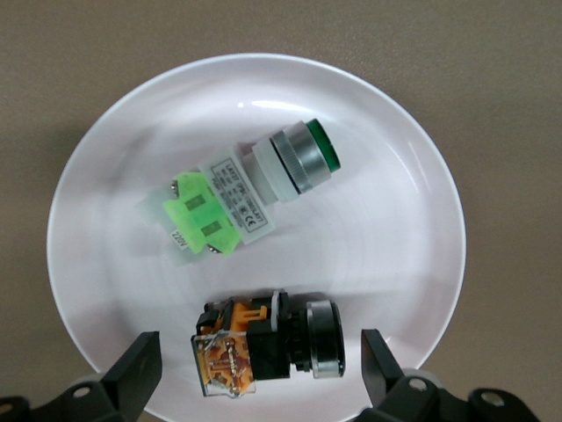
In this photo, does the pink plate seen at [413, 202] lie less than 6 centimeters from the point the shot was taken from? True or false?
false
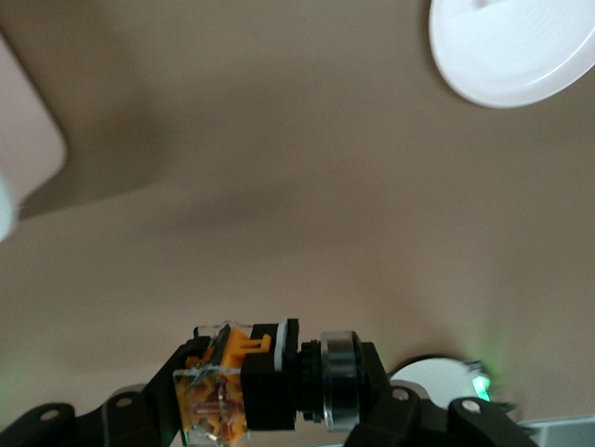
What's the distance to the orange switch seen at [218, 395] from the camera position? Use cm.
12.2
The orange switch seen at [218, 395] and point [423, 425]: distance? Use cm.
6.6
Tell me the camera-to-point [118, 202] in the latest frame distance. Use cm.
46.2
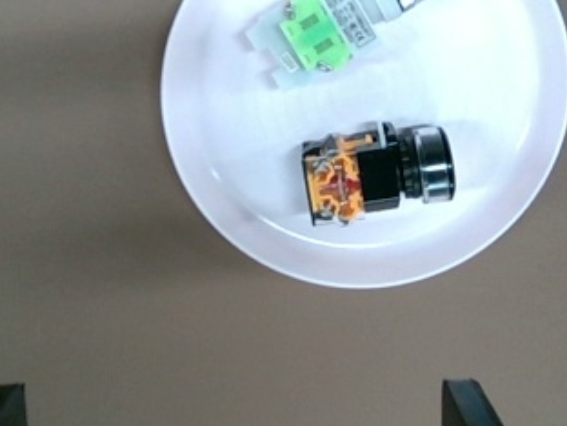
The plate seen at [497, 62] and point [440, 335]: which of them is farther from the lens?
point [440, 335]
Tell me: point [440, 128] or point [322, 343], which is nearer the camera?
point [440, 128]
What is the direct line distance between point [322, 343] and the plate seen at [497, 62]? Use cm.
16.8
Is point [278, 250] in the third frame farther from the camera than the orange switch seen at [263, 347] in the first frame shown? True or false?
true
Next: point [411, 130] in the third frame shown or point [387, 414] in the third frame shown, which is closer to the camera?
point [411, 130] in the third frame shown
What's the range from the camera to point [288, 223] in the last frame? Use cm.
34.9
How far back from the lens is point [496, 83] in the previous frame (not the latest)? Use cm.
37.4
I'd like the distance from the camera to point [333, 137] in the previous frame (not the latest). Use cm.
41.3
